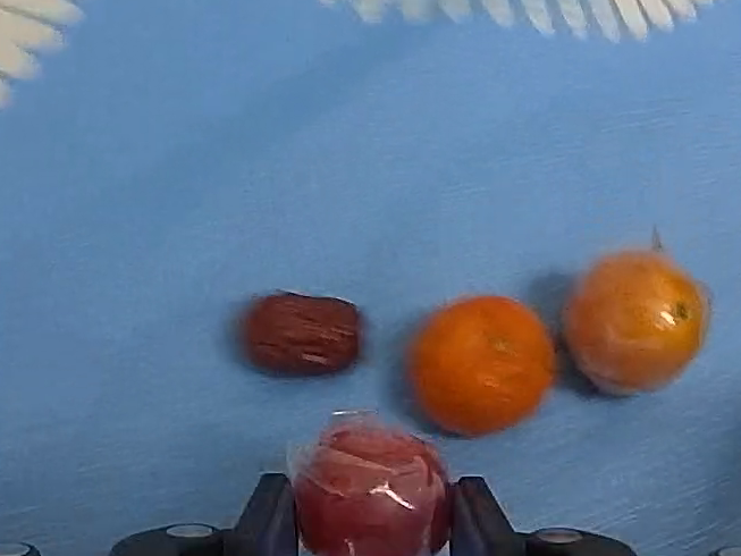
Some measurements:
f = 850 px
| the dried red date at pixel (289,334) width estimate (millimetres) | 20 |
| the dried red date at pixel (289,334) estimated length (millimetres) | 30 |
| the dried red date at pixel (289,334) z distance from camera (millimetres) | 215 |
